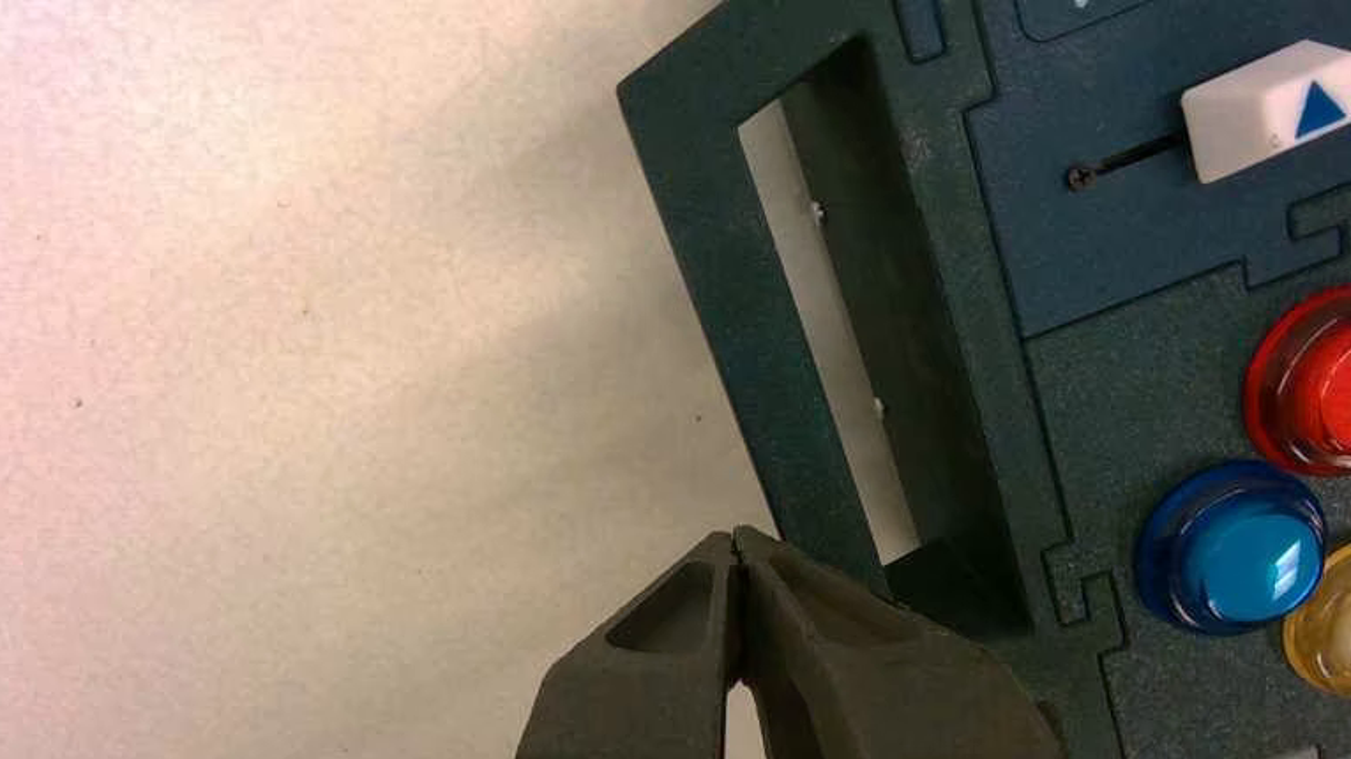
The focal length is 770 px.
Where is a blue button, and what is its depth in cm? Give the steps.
Location: (1237, 546)
Opposite edges: (1136, 547), (1325, 547)
Apparent size = 1325 - 1136 = 189 px
Real size ~ 3.0 cm
Distance = focal length * real size / apparent size = 770 * 3.0 / 189 = 12.2 cm
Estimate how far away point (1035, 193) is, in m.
0.12
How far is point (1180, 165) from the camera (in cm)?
11.6
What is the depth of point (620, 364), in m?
0.21
